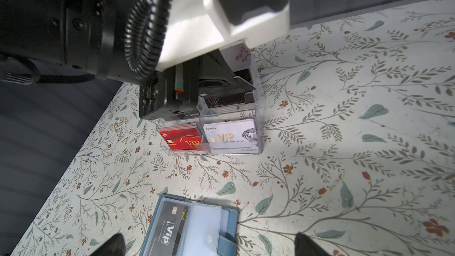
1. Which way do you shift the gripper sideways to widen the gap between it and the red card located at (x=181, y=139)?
right
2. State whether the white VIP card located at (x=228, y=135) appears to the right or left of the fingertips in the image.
right
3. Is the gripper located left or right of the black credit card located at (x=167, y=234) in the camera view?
right
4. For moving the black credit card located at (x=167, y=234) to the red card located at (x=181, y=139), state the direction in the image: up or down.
up
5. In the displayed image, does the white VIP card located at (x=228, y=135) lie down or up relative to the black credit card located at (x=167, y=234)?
up
